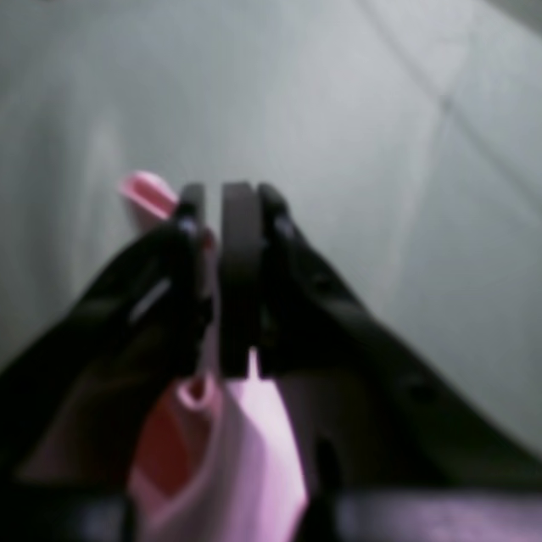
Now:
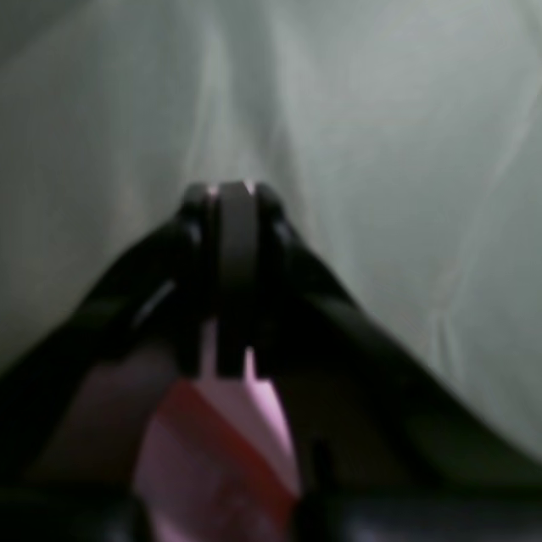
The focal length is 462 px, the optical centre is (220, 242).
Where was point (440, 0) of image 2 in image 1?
[319, 69]
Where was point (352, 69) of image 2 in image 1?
[240, 148]
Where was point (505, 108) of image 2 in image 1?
[402, 152]
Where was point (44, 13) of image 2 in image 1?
out of view
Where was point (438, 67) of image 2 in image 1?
[327, 128]
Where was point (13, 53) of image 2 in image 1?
out of view
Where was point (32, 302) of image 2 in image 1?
out of view
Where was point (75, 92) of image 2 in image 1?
out of view
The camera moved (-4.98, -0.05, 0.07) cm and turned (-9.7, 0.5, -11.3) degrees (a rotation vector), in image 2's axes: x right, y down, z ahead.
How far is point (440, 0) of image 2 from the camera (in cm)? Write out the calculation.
In image 1: (319, 69)
Lens distortion: small
Without the rotation = (319, 69) rotated by (9.7, -0.5, 11.3) degrees = (365, -1)
Disparity in x = 365 - 440 = -75 px
Pixels from centre = 365 - 220 = 145 px
Depth = (focal length * move right - pixels from centre * move ahead) / disparity = (462 * (-4.98) - 145 * 0.07) / (-75) = (-2300.76 - 10.15) / (-75) = -2310.91 / (-75) = 30.8 cm
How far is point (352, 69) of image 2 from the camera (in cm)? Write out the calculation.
In image 1: (240, 148)
Lens distortion: small
Without the rotation = (240, 148) rotated by (9.7, -0.5, 11.3) degrees = (264, 69)
Disparity in x = 264 - 352 = -88 px
Pixels from centre = 264 - 220 = 44 px
Depth = (focal length * move right - pixels from centre * move ahead) / disparity = (462 * (-4.98) - 44 * 0.07) / (-88) = (-2300.76 - 3.08) / (-88) = -2303.84 / (-88) = 26.2 cm
